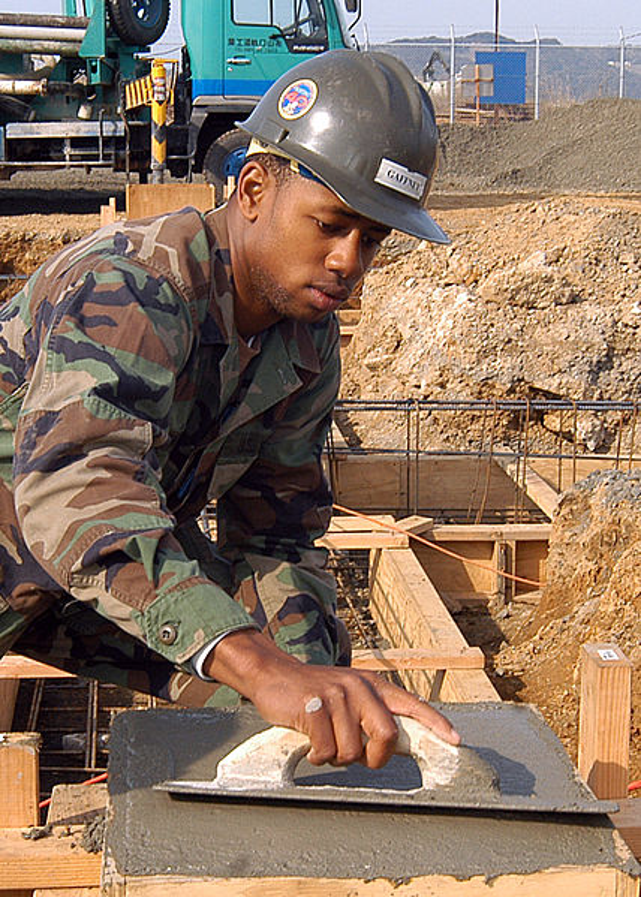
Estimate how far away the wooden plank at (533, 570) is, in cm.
568.0
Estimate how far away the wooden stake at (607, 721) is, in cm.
213.1
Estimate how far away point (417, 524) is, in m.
5.51
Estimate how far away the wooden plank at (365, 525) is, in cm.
543.8
